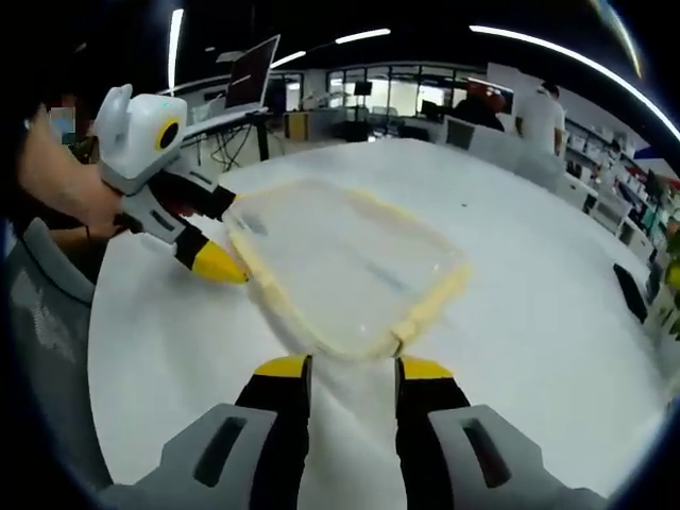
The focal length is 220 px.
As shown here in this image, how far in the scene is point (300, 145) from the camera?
422.3 centimetres

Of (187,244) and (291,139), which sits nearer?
(187,244)

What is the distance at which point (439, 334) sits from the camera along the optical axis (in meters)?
0.162

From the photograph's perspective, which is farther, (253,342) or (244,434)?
(253,342)

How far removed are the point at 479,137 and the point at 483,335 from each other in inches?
37.46

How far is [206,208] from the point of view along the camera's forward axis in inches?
7.24

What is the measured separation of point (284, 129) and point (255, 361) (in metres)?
5.693

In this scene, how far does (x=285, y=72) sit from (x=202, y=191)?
6.032 m

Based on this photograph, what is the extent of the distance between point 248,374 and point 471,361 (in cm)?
16.4

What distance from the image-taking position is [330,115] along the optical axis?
435.1 cm

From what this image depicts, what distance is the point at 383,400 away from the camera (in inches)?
4.86

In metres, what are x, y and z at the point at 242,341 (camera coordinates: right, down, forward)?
(-0.082, 0.064, 0.152)

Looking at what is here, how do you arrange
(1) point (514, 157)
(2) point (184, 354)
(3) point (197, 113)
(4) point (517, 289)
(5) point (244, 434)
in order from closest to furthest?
(5) point (244, 434) → (2) point (184, 354) → (4) point (517, 289) → (1) point (514, 157) → (3) point (197, 113)

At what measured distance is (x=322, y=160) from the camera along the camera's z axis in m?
0.536

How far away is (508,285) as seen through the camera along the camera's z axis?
203mm

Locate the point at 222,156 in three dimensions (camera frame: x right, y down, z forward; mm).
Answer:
(-543, -437, 784)

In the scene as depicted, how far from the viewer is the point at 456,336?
0.160 metres

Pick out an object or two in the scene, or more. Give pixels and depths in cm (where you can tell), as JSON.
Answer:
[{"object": "container", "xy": [345, 265], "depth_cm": 21.0}, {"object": "grey chair", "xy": [41, 308]}]
